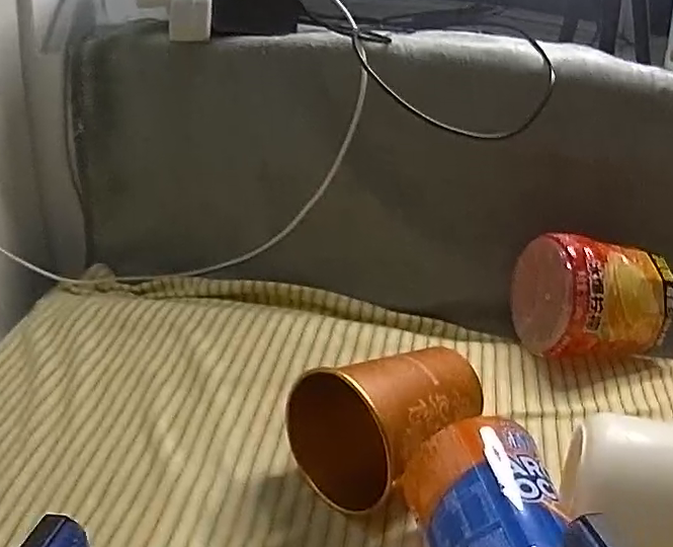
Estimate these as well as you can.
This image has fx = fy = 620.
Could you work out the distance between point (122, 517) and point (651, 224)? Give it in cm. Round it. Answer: 41 cm
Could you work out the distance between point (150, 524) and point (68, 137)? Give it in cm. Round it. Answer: 34 cm
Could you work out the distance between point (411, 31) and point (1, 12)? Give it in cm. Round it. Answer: 33 cm
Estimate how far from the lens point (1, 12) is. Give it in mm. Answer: 421 mm
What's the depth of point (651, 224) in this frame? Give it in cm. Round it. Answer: 44 cm
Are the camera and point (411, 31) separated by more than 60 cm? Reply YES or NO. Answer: NO
